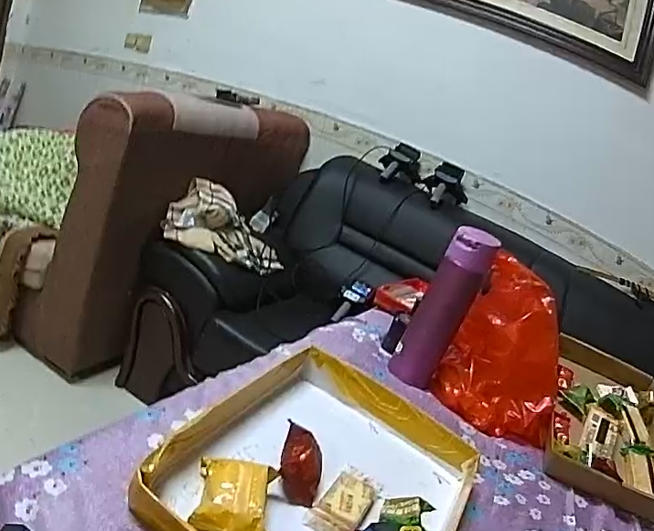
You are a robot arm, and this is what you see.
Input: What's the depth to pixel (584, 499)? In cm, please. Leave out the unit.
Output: 64.0
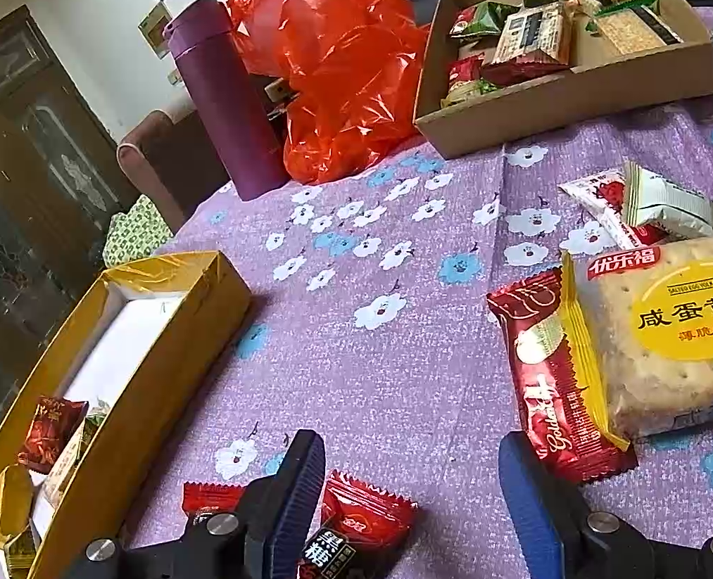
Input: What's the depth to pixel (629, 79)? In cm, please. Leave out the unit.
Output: 19.1
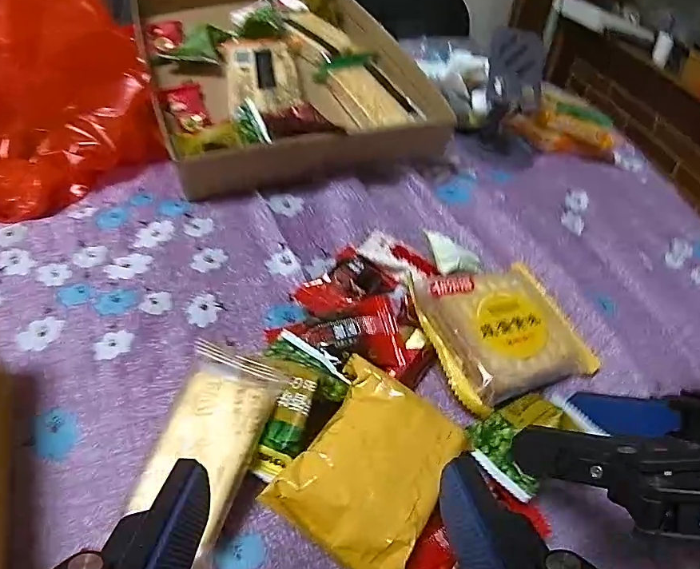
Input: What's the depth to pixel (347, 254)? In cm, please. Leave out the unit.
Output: 28.0
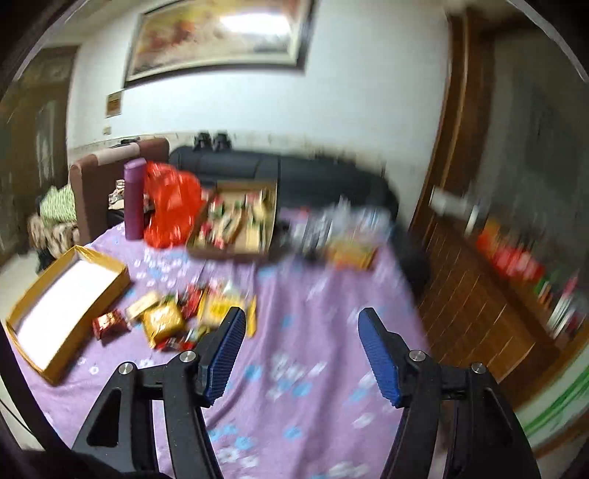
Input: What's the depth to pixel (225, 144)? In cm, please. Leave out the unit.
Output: 160.1
